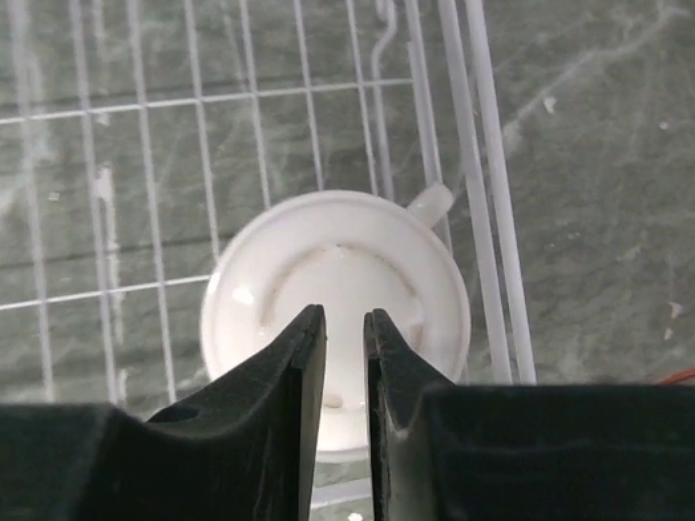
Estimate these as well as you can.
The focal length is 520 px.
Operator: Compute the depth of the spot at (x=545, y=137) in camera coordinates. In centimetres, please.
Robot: 31.2 centimetres
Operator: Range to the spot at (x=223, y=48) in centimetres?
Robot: 29.7 centimetres
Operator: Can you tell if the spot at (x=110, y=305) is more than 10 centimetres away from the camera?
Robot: yes
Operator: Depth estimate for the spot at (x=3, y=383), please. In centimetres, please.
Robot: 27.5 centimetres
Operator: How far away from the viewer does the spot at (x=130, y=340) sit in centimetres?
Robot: 28.2 centimetres
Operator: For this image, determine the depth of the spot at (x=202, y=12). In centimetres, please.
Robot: 29.7 centimetres
